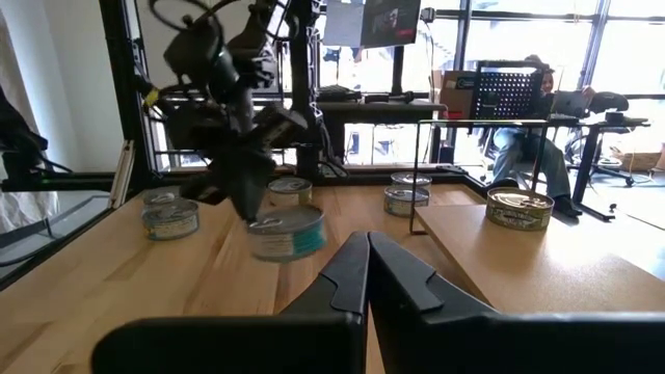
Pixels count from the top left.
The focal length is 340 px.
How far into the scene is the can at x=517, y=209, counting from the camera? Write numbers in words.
forty-six centimetres
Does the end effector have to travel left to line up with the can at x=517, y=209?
no
